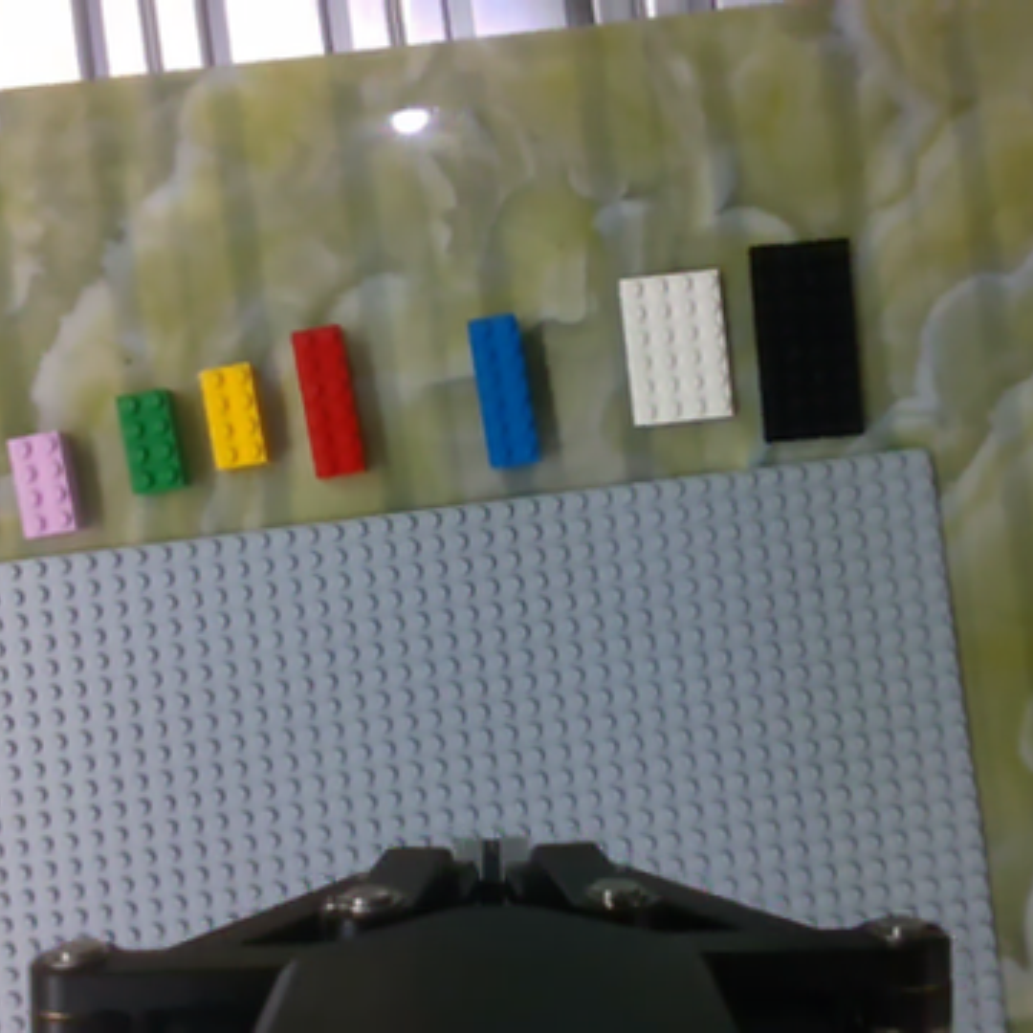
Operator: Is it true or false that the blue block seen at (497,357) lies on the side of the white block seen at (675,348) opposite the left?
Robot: false
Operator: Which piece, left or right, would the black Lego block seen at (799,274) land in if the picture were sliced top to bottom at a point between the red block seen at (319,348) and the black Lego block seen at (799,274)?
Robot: right
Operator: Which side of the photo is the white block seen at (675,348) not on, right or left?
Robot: left
